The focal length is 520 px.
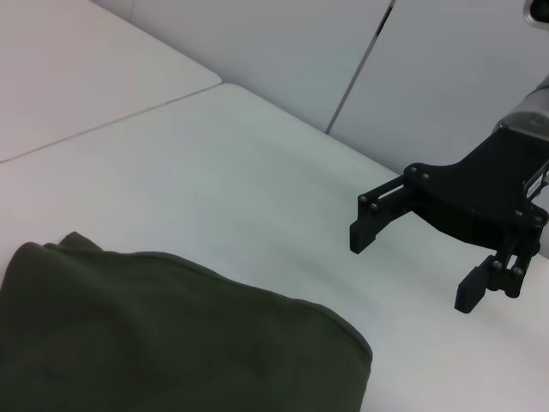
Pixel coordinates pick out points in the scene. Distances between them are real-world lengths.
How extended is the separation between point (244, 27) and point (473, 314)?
52.2 centimetres

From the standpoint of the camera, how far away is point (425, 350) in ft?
1.544

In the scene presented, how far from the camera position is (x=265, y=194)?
1.921 ft

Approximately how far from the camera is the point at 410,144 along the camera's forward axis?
0.776 m

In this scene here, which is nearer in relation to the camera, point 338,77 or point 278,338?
point 278,338

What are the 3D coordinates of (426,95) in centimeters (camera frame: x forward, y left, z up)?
(73.9, -22.2, 16.0)

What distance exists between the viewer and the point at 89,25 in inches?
30.67

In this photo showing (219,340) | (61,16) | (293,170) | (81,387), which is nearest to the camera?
(81,387)

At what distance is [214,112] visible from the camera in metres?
0.708

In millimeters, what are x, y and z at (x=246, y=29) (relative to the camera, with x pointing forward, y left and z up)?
(799, 34, 273)

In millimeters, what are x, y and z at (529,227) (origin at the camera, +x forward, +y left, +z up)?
(302, -149, -10)

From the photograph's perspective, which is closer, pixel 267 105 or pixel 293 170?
pixel 293 170

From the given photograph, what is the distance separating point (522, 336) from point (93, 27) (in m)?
0.699

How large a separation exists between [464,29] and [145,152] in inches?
17.41

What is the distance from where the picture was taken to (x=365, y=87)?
0.767m

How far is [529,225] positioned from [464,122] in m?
0.467

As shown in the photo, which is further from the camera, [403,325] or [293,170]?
[293,170]

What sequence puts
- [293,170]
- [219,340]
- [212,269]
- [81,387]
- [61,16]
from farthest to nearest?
[61,16] → [293,170] → [212,269] → [219,340] → [81,387]

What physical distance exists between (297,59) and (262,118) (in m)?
0.108

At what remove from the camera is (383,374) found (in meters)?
0.425

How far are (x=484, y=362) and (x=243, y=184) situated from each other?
299 mm

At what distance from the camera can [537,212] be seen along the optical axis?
0.308 meters

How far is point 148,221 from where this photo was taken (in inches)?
18.32
